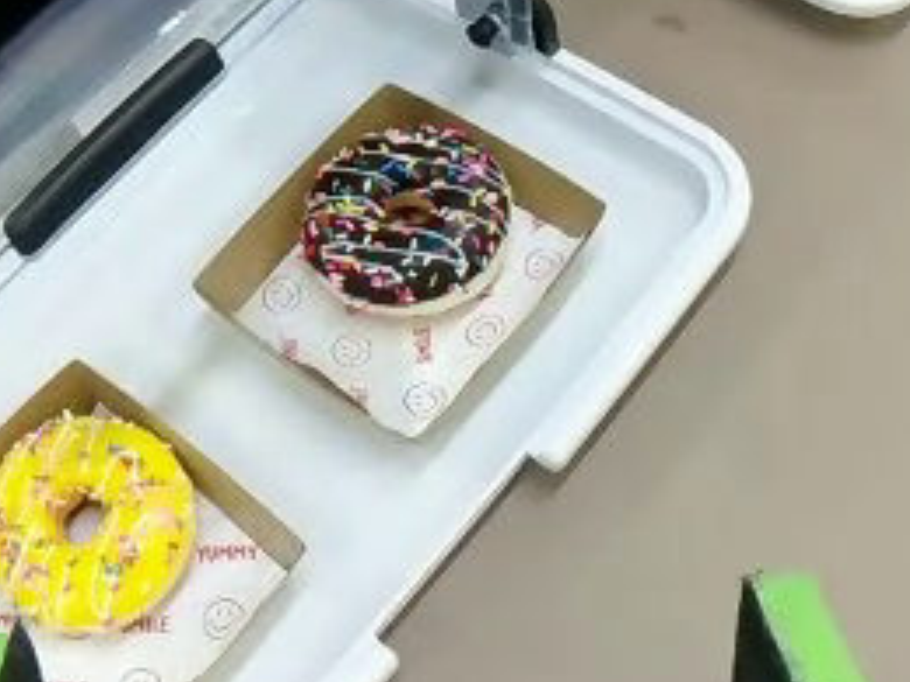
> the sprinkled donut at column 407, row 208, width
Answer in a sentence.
I'd put it at 9.0 centimetres.
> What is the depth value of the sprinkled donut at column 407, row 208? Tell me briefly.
Somewhere near 56.4 centimetres.
